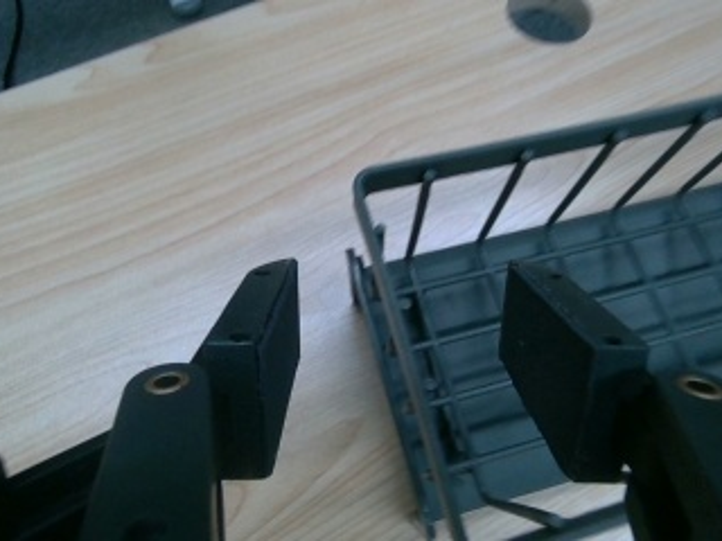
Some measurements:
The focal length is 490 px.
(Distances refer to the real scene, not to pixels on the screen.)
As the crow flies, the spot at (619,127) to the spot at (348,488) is 0.156 m.
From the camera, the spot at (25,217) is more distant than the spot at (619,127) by 0.098 m.
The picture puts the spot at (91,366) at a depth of 0.206 m.
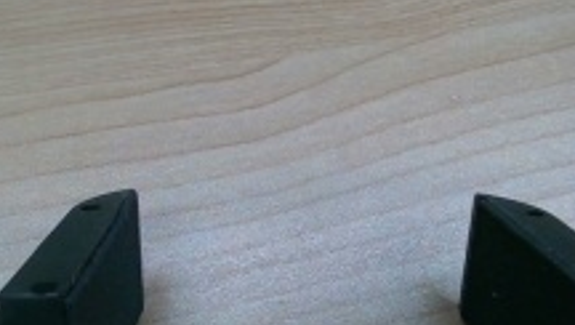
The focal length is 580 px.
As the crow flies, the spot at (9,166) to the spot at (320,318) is 0.074 m.
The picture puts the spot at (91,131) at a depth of 0.129 m.
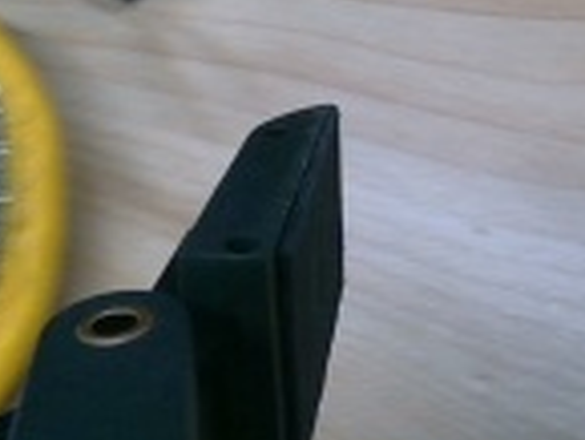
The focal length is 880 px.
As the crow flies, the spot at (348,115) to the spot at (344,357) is 0.049 m.
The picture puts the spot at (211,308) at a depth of 0.077 m.
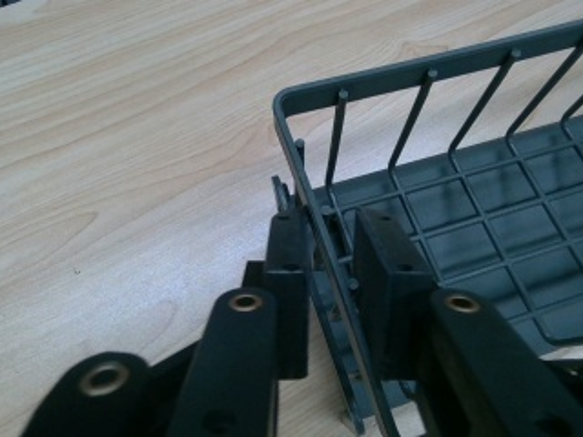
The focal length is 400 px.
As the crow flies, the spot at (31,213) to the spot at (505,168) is 0.246 m.
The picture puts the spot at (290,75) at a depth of 0.242 m.
